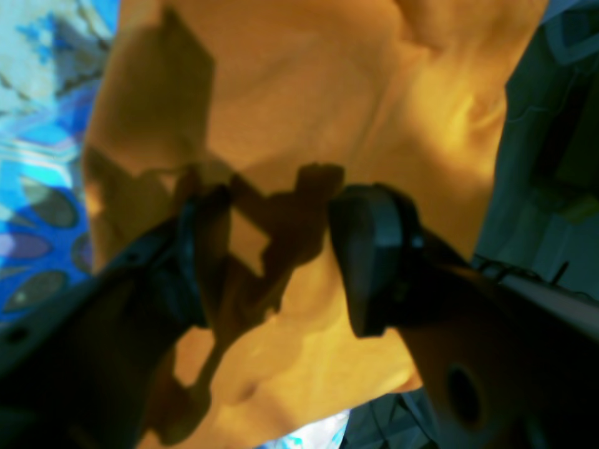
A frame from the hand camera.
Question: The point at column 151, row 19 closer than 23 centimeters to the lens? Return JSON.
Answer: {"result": true}

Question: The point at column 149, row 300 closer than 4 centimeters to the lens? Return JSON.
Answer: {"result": false}

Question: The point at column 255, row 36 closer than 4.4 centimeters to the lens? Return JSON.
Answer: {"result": false}

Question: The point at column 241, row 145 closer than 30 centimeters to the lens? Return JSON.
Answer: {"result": true}

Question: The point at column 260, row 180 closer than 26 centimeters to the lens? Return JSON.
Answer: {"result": true}

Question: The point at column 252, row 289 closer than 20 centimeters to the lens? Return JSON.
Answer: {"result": true}

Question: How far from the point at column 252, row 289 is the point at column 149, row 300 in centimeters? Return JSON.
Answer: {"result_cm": 5}

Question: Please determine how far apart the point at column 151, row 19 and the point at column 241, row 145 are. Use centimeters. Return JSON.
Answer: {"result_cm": 4}

